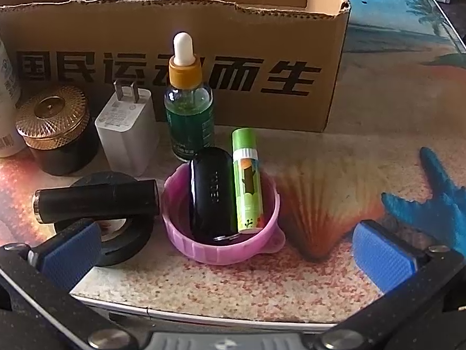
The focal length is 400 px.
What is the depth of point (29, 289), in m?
0.07
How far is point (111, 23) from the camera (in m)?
0.26
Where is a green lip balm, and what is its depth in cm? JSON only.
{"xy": [247, 178], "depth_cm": 24.7}
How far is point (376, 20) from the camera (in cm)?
45.6
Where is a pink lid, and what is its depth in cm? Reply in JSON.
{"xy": [220, 253], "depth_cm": 22.6}
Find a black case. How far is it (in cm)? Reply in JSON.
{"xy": [213, 202], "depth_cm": 24.7}
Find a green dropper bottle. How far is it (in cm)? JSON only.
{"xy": [189, 104], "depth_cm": 26.2}
